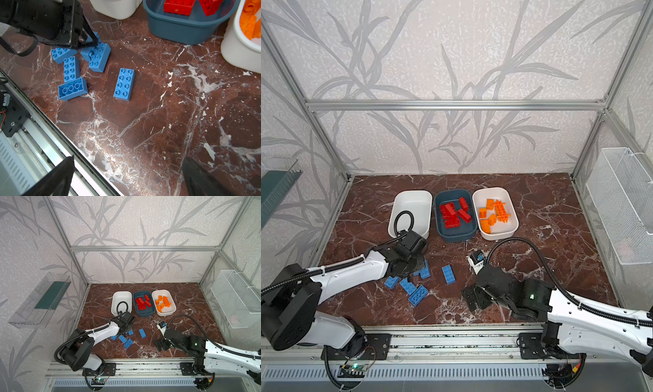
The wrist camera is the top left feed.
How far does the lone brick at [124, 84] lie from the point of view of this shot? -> 237 mm.
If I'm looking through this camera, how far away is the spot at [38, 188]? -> 59 mm.
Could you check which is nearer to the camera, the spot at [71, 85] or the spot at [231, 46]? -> The spot at [231, 46].
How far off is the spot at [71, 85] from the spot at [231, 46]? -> 325 mm.
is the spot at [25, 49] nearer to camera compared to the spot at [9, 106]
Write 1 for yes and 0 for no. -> 0
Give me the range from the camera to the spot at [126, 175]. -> 210 mm.
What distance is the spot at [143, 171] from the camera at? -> 207 mm.
